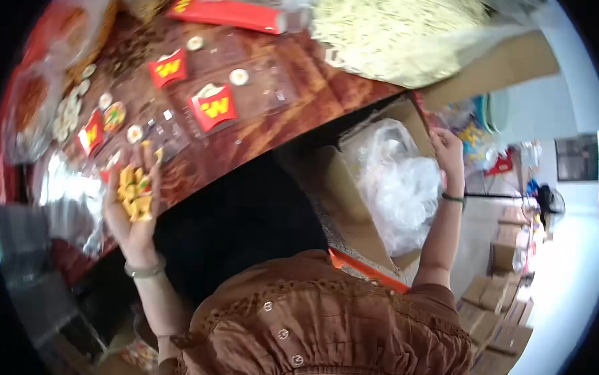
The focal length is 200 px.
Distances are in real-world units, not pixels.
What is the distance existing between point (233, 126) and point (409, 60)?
1.386 ft

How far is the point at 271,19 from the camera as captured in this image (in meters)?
0.35

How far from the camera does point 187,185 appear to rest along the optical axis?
1.044ft

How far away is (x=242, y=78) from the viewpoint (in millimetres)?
327

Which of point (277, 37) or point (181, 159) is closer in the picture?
point (181, 159)

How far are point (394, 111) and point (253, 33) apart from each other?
0.77m

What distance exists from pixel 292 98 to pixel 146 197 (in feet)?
1.01

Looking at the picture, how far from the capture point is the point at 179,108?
0.986 feet

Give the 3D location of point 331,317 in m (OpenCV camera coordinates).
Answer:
(0.033, 0.136, 0.179)

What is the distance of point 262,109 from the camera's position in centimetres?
35.7

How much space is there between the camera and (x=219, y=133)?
0.33m

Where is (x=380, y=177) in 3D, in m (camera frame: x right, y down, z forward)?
(0.306, -0.038, 0.728)

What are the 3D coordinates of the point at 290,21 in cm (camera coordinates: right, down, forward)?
(-2.3, -38.9, 36.1)

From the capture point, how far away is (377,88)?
0.45m

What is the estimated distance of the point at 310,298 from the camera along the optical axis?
19.7 cm

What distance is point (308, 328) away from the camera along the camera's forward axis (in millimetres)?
168

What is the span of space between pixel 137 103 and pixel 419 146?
1.09 meters

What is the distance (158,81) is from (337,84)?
37.8 centimetres

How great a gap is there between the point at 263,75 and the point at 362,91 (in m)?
0.24
